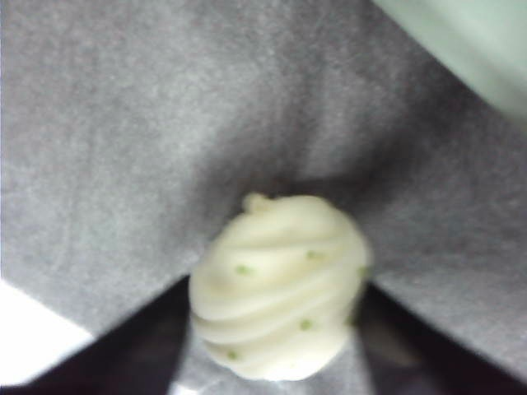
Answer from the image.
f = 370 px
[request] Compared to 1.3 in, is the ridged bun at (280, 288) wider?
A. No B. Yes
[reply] B. Yes
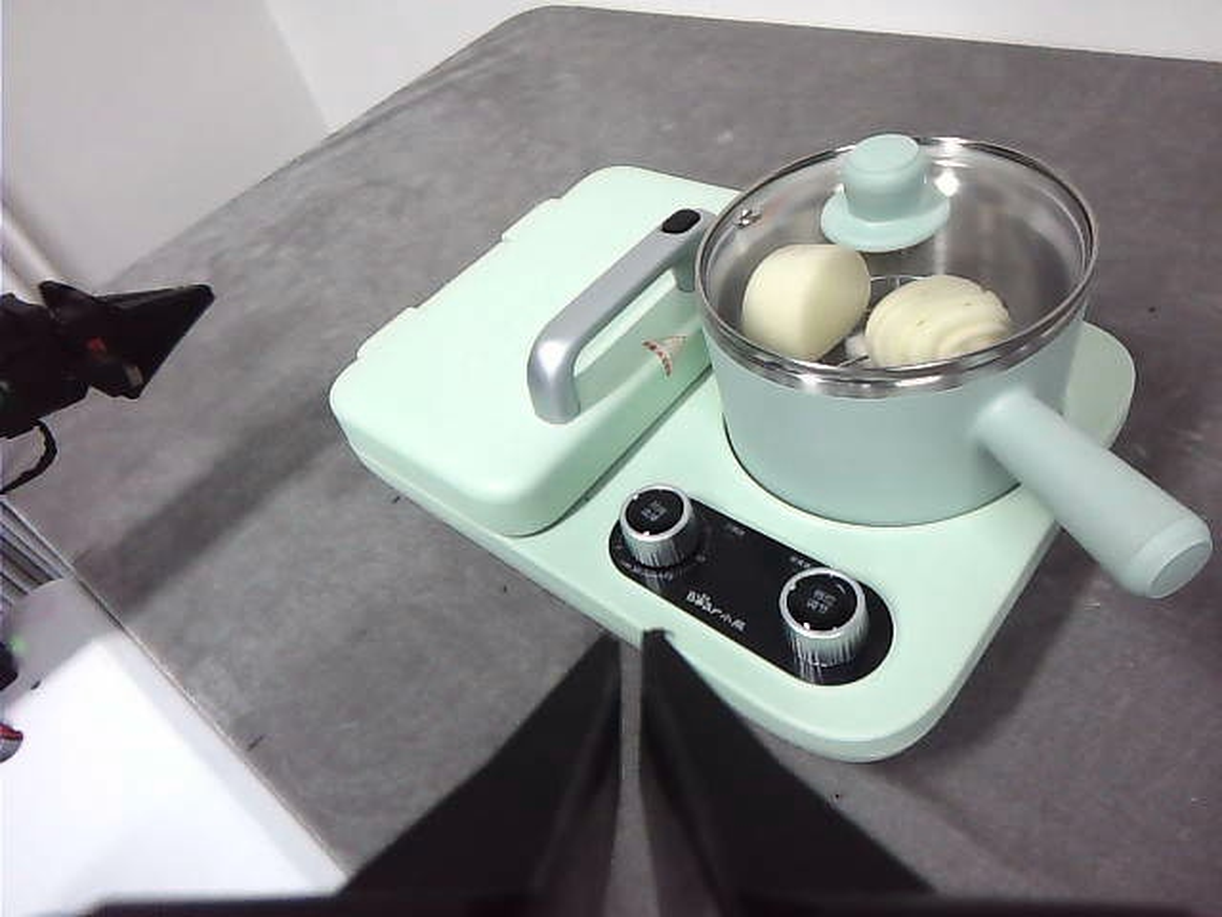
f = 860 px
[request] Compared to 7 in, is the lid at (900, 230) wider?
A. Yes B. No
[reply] B. No
